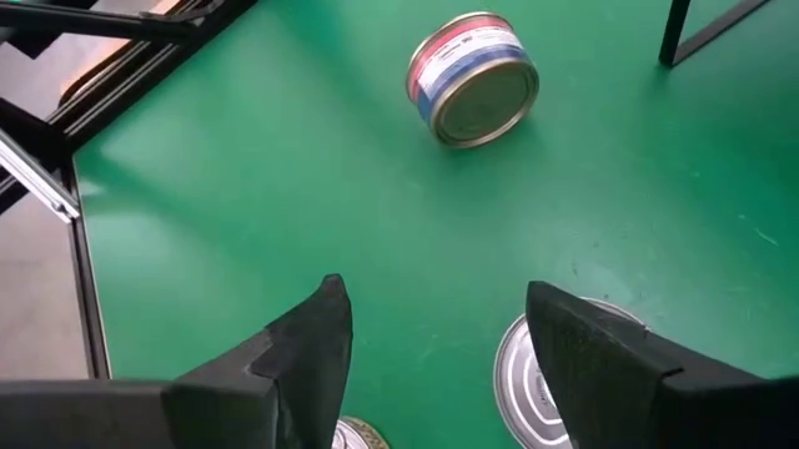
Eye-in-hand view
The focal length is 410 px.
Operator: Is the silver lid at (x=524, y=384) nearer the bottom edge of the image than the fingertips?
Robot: yes
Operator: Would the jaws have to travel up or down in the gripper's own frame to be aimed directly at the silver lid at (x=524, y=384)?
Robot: down
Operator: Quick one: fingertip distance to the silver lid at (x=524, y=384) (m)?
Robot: 0.129
